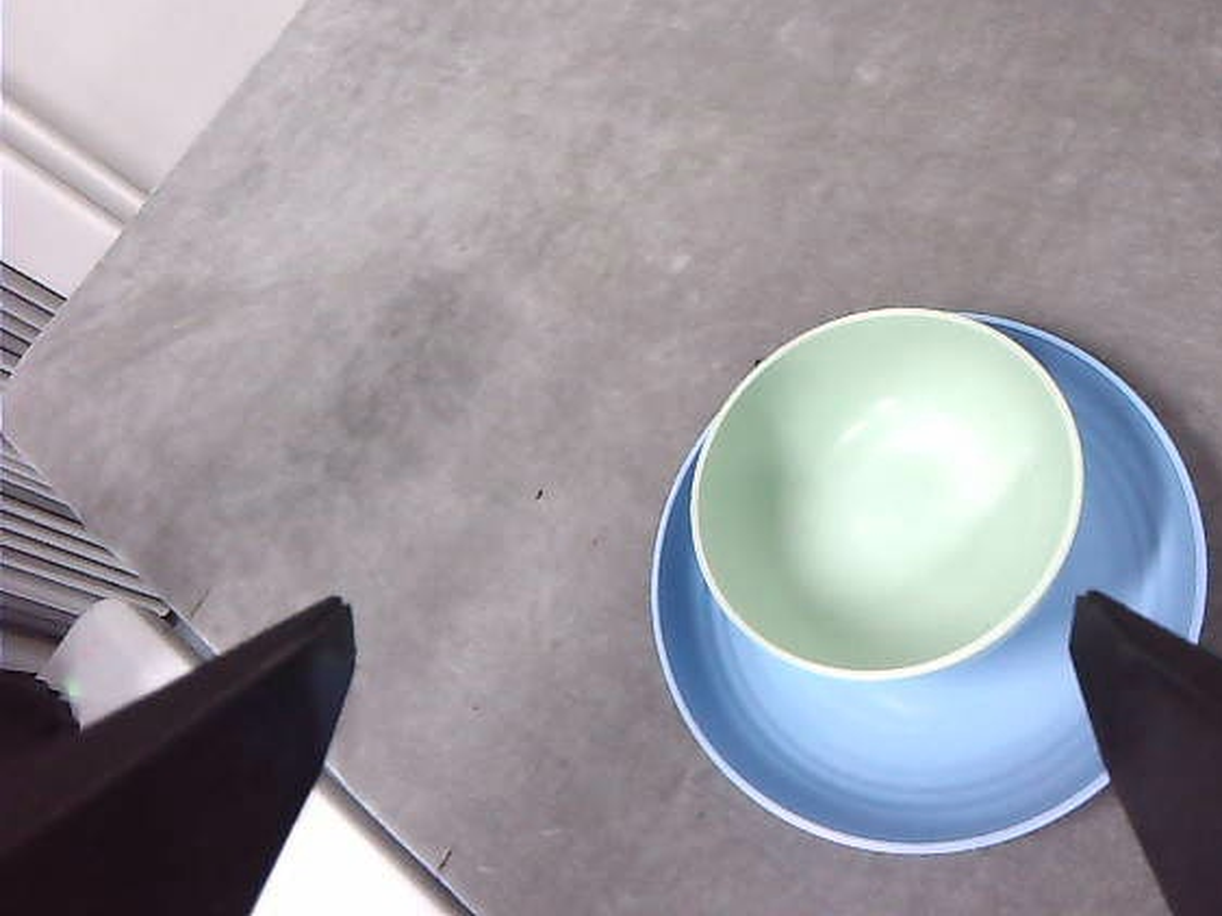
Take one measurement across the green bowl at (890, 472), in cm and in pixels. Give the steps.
Actual size ≈ 13.6 cm
Edges: (748, 633), (1028, 354)
Size in the image = √((1028 - 748)² + (633 - 354)²) = 395 px
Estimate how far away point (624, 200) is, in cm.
53.7
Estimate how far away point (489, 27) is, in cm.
67.1
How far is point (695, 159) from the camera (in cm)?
52.9
